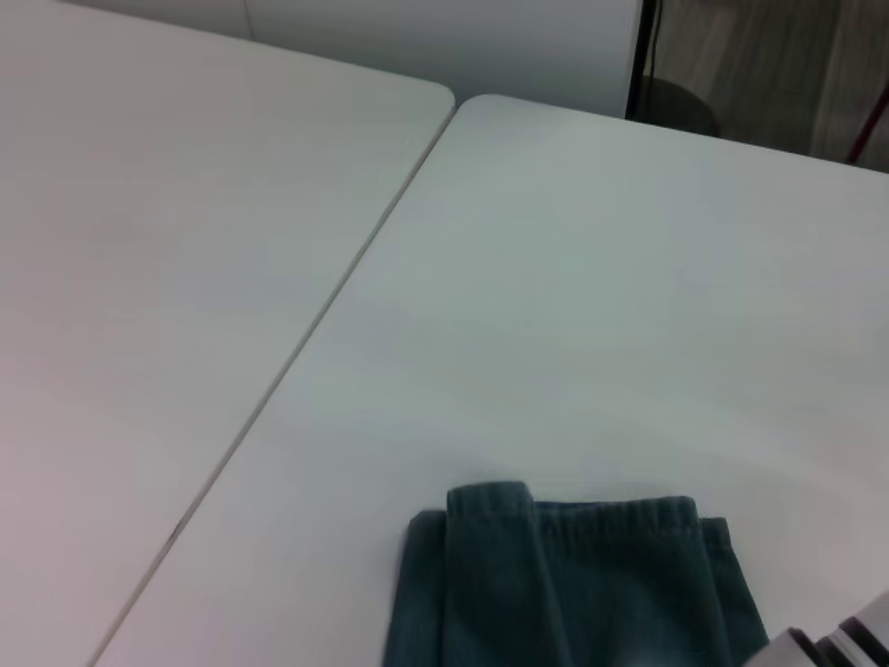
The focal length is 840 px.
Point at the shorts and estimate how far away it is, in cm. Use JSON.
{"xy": [577, 585], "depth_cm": 47.9}
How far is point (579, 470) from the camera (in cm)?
52.7
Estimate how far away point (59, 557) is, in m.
0.513
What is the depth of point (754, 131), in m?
1.696
